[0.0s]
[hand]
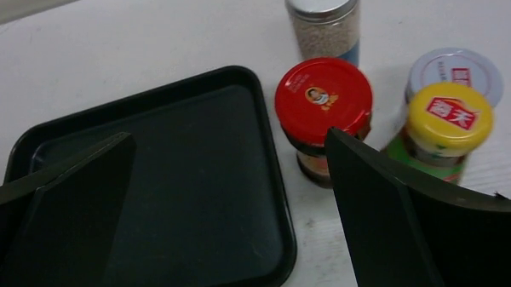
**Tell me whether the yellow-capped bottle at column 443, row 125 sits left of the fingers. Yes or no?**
no

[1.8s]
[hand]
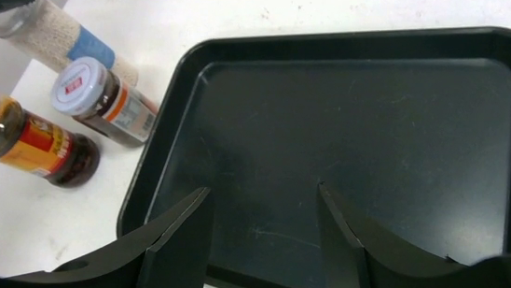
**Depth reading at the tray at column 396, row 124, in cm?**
31

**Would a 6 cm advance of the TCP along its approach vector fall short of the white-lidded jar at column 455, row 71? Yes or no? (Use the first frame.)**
yes

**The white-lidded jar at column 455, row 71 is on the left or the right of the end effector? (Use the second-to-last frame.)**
right

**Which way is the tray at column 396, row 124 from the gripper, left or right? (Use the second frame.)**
right

